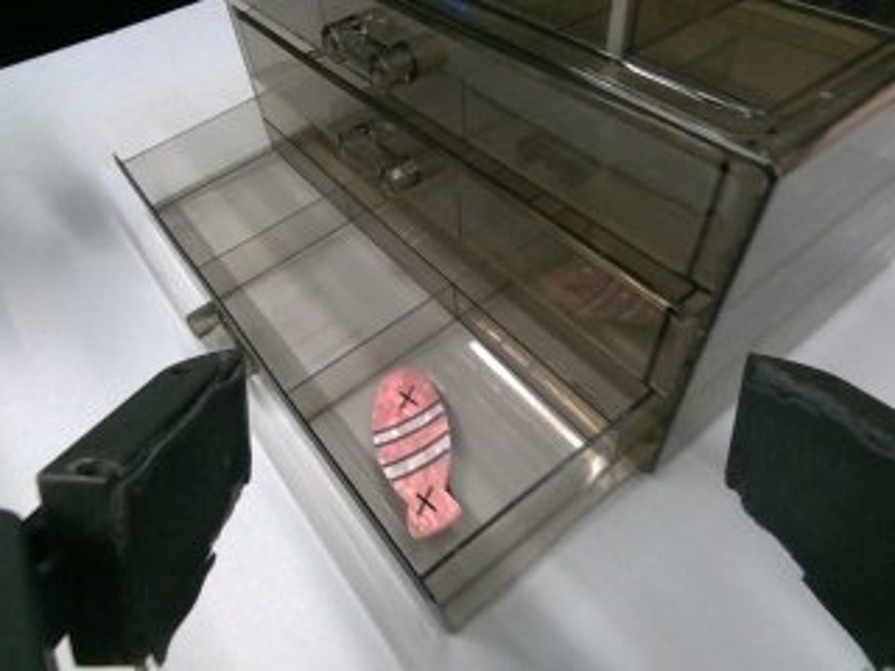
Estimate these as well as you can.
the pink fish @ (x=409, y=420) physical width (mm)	22
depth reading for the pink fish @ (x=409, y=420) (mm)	189
